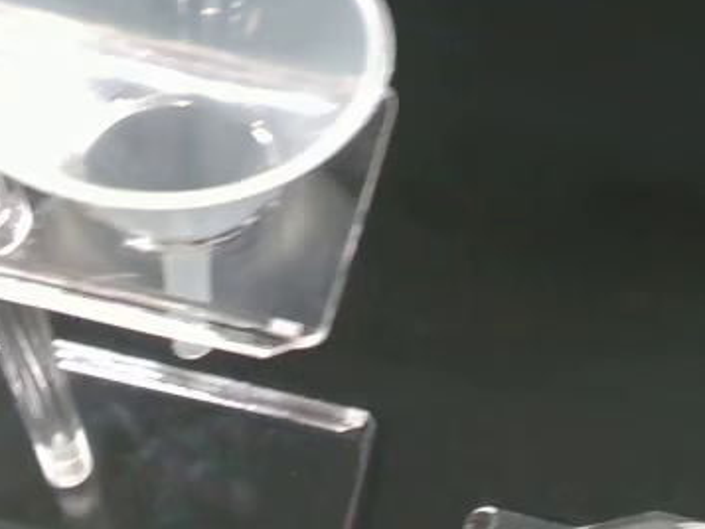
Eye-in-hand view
From this vantage point, how far off is the point at x=237, y=370?
Close to 45.0cm.

Depth to the point at x=453, y=44, please.
It's roughly 56.0cm from the lens.

How far is the point at x=668, y=295 located from the point at x=391, y=366?
Straight line: 11.7cm.

For this image, determine the depth of the point at x=393, y=514.
41.8cm, roughly.

Depth of the point at x=668, y=295 from the viewer?
It's about 47.9cm away.

What's the length of the vector from the point at x=194, y=441 to the point at x=237, y=370?
3.3cm or so.

